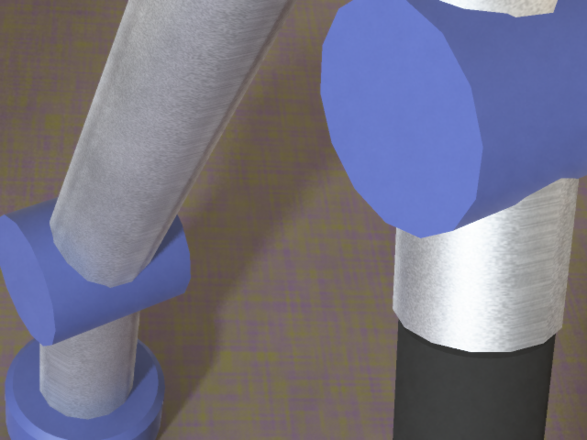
Question: Can you tell how far the surface at (416, 413) is from the camera?
Answer: Around 34.1 cm.

Question: please estimate depth for the surface at (111, 375)
Answer: Around 58.9 cm.

Question: Roughly how far is the surface at (442, 155) from the surface at (298, 21) in the actual scene?
Answer: Around 67.7 cm.

Question: Which is the more faraway one, the surface at (559, 203) or the surface at (298, 21)?
Answer: The surface at (298, 21).

